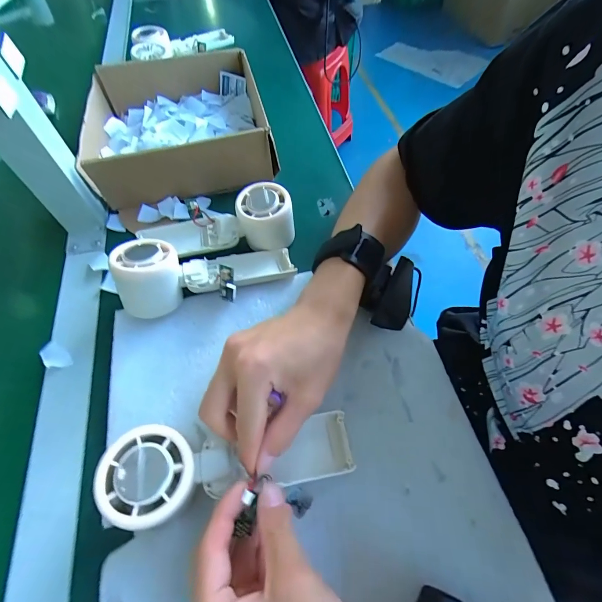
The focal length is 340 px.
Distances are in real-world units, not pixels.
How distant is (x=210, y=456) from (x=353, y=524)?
11.1cm

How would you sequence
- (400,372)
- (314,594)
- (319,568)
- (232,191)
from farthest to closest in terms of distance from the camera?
(232,191), (400,372), (319,568), (314,594)

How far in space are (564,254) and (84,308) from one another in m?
0.409

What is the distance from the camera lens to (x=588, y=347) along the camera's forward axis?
22.5 centimetres

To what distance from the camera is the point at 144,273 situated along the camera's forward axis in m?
0.292

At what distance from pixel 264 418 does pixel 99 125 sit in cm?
43.1

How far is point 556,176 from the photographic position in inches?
7.89

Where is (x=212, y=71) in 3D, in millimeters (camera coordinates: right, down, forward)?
(-127, -328, 480)

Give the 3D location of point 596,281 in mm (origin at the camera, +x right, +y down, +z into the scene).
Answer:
(181, -12, 208)

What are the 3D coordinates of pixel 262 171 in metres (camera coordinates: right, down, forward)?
(-0.047, -0.157, 0.408)

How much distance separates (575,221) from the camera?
21.1cm

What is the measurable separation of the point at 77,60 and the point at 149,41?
0.567 meters

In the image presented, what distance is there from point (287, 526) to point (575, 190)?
26.3 centimetres

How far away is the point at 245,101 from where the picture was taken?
0.487 m

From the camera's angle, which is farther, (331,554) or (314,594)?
(331,554)

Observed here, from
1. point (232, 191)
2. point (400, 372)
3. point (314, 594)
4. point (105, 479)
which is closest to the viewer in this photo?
point (314, 594)

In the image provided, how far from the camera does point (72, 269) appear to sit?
0.367 meters

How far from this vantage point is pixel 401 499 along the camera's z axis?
0.249 m

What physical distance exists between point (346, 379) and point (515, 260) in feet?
0.509

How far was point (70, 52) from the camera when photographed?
88.3 cm

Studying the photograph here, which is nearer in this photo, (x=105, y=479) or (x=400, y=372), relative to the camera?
(x=105, y=479)

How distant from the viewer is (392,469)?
25.9cm
